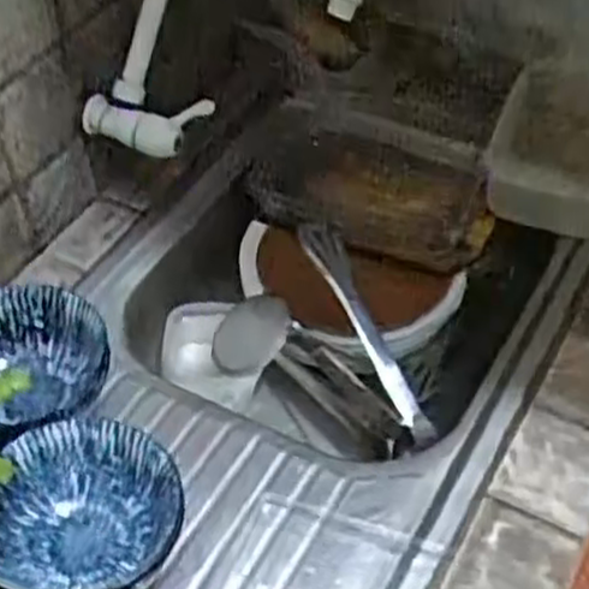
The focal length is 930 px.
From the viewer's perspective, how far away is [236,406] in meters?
0.919

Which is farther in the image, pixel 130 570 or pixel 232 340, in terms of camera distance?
pixel 232 340

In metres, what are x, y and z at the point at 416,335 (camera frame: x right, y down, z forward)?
(0.120, 0.041, 0.918)

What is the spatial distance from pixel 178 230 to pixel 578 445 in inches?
18.75

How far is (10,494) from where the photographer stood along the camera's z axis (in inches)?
27.61

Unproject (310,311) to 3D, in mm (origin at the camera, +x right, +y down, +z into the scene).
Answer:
(18, 20, 1058)

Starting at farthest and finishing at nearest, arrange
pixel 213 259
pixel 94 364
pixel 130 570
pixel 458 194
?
1. pixel 213 259
2. pixel 458 194
3. pixel 94 364
4. pixel 130 570

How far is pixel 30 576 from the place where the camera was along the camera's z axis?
2.192 ft

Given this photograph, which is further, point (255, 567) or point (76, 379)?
point (76, 379)

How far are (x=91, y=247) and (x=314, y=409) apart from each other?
11.11 inches

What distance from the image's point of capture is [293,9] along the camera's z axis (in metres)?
0.989

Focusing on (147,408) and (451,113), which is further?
(451,113)

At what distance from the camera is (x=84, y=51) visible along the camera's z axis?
36.87 inches

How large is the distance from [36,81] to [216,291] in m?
0.287

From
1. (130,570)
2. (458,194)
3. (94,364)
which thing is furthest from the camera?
(458,194)

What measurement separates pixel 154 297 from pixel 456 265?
1.033ft

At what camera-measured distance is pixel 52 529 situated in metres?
0.706

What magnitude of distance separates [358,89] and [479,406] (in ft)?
1.400

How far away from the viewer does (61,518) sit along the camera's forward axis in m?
0.710

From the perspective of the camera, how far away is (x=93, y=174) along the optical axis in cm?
101.7

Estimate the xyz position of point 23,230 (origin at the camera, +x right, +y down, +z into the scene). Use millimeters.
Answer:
(-269, -63, 927)

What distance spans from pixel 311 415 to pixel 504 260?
10.15 inches

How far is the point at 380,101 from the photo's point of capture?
105.9 centimetres
